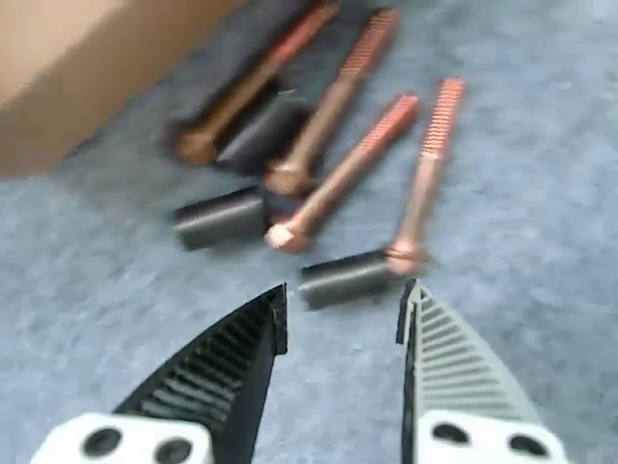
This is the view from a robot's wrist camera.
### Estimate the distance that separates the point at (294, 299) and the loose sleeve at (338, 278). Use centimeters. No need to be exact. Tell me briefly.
Straight line: 3 centimeters.

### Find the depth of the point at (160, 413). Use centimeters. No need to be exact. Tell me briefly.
8 centimeters from the camera.

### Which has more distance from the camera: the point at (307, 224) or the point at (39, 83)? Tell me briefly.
It's the point at (307, 224).

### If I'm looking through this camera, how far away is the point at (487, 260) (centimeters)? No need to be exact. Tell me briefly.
Looks like 18 centimeters.

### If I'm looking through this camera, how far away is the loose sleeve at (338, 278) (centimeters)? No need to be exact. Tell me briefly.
Somewhere near 17 centimeters.

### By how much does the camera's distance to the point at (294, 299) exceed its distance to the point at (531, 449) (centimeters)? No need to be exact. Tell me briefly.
Approximately 11 centimeters.

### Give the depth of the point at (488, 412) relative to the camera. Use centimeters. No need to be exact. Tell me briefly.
Its depth is about 8 centimeters.

